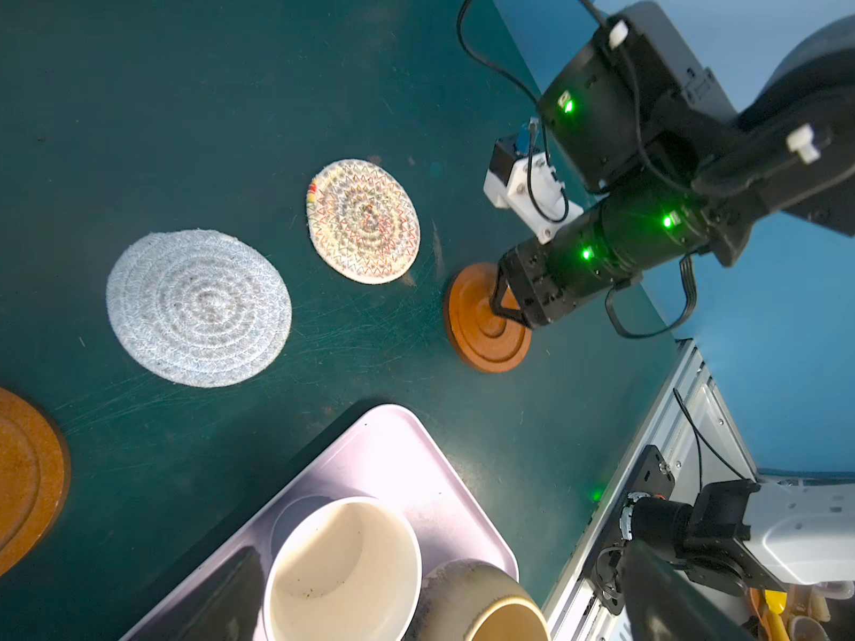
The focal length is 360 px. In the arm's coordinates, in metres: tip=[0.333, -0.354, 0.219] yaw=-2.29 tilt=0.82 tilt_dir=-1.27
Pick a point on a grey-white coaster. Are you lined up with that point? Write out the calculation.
Grey-white coaster: pixel (195, 295)
Where the gripper would land if lowered straight down: (302, 474)
Gap right in the image ≈ -0.078 m
Gap up in the image ≈ 0.115 m
Image right, in the arm's axes = (cos(yaw), sin(yaw)) = (cos(-2.29), sin(-2.29)) = (-0.659, -0.752)
Image up, in the arm's axes = (-sin(yaw), cos(yaw)) = (0.752, -0.659)
Move = gap right * image right + gap up * image up = -0.078 * (-0.659, -0.752) + 0.115 * (0.752, -0.659) = (0.138, -0.017) m
New position = tip + move = (0.333, -0.354) + (0.138, -0.017) = (0.471, -0.371) m
Length of the move = sqrt(0.138^2 + (-0.017)^2) = 0.139 m
Lined up (within 0.02 m)? 0.139 >= 0.02, so no
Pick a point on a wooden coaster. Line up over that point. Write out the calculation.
Wooden coaster: pixel (488, 339)
Where the gripper would land if lowered straight down: (302, 474)
Gap right in the image ≈ 0.167 m
Gap up in the image ≈ 0.112 m
Image right, in the arm's axes = (cos(yaw), sin(yaw)) = (cos(-2.29), sin(-2.29)) = (-0.659, -0.752)
Image up, in the arm's axes = (-sin(yaw), cos(yaw)) = (0.752, -0.659)
Move = gap right * image right + gap up * image up = 0.167 * (-0.659, -0.752) + 0.112 * (0.752, -0.659) = (-0.026, -0.199) m
New position = tip + move = (0.333, -0.354) + (-0.026, -0.199) = (0.307, -0.553) m
Length of the move = sqrt((-0.026)^2 + (-0.199)^2) = 0.201 m
Lined up already (within 0.02 m)? 0.201 >= 0.02, so no
